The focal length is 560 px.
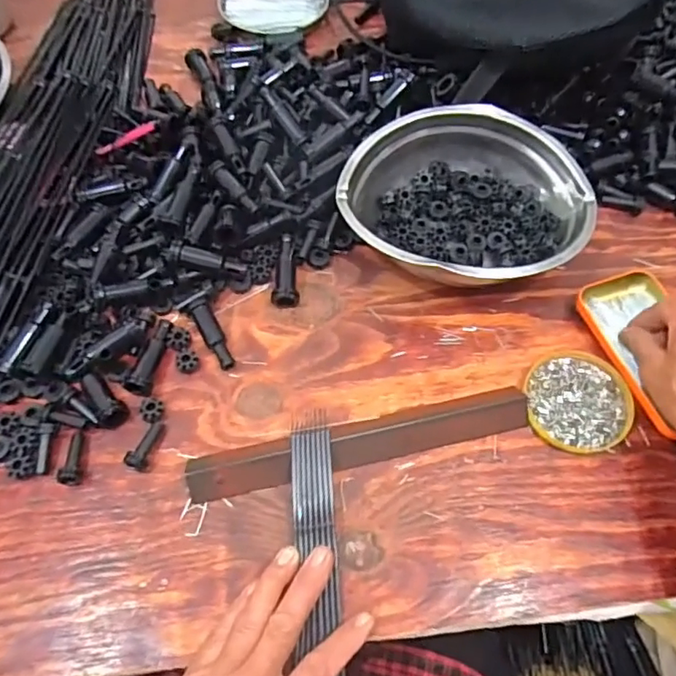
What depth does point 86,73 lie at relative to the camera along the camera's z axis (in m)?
0.630

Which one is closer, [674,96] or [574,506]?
[574,506]

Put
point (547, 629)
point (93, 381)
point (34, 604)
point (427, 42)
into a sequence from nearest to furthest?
1. point (34, 604)
2. point (93, 381)
3. point (427, 42)
4. point (547, 629)

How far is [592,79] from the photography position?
1.911 feet

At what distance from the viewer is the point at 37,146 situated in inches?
20.75

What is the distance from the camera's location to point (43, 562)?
15.69 inches

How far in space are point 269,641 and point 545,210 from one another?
1.406 feet

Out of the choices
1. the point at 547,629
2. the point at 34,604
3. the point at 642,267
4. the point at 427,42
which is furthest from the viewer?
the point at 547,629

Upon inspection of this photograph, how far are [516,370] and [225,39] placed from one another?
0.533 m

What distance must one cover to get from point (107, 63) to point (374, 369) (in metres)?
0.491

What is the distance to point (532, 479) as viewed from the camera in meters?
0.428

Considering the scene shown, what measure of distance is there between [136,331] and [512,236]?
0.347 meters

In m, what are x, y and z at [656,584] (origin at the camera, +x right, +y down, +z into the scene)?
(0.224, 0.173, 0.394)

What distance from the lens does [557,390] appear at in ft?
1.500

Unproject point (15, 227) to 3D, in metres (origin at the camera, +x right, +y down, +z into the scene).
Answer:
(-0.286, -0.098, 0.499)

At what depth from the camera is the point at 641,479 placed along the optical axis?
429 mm

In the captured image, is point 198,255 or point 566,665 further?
point 566,665

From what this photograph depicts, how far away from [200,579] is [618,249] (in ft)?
1.519

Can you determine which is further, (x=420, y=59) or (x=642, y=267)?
(x=420, y=59)

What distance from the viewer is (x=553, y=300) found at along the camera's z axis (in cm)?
50.3

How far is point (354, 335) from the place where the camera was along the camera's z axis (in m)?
0.488

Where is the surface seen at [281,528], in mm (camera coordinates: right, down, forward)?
(-41, 138, 409)

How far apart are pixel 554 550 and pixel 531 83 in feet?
1.526
